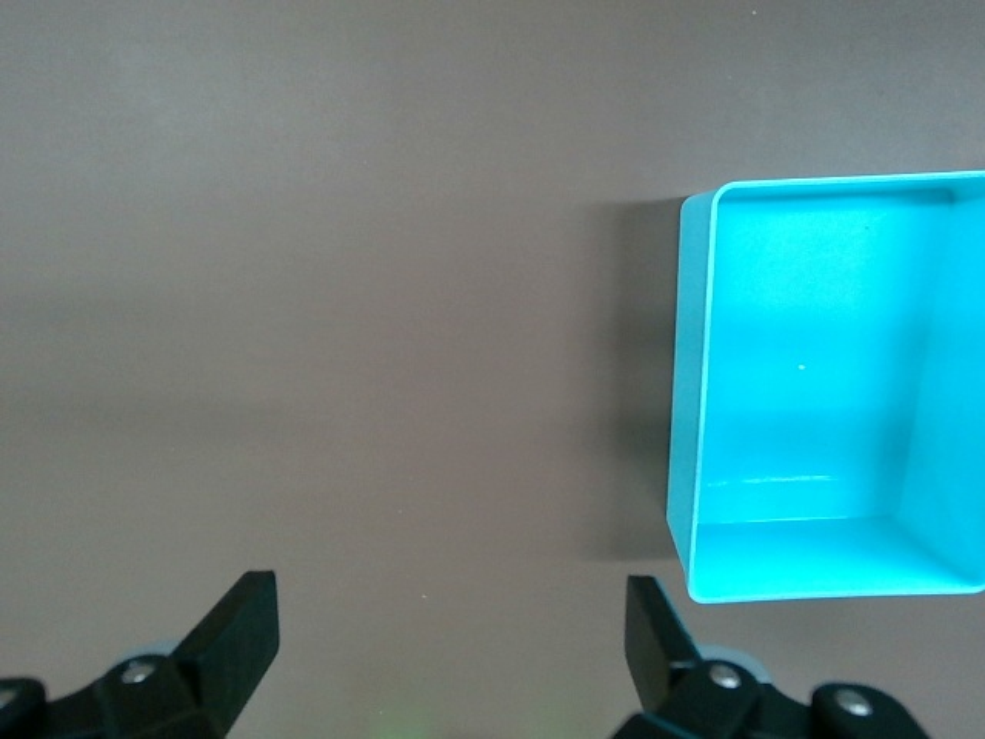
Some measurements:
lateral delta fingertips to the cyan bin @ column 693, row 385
right 166 millimetres
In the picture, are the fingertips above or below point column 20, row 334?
below
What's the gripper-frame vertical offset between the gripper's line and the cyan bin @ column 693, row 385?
up 15 millimetres
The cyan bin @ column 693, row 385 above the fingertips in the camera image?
yes
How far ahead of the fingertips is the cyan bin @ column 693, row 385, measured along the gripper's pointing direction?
298 millimetres
